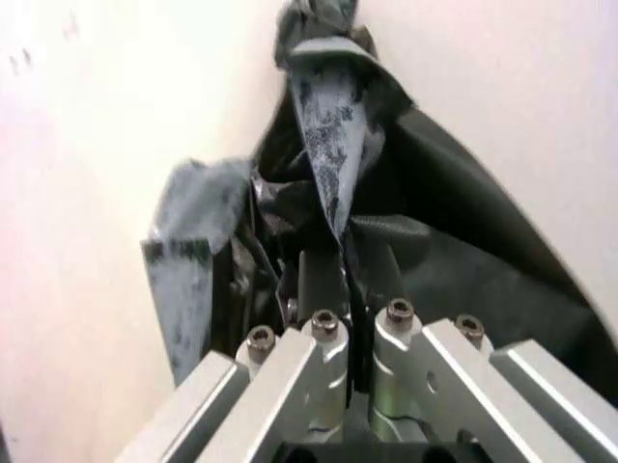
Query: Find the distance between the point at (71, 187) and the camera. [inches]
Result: 18.0 inches, roughly.
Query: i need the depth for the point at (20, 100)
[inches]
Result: Depth: 18.2 inches.
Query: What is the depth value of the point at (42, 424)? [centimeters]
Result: 58.5 centimeters.
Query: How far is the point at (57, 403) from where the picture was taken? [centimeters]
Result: 55.8 centimeters from the camera.
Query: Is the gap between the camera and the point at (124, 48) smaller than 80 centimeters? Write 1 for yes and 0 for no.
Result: 1
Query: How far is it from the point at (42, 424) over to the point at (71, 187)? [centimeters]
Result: They're about 37.5 centimeters apart.
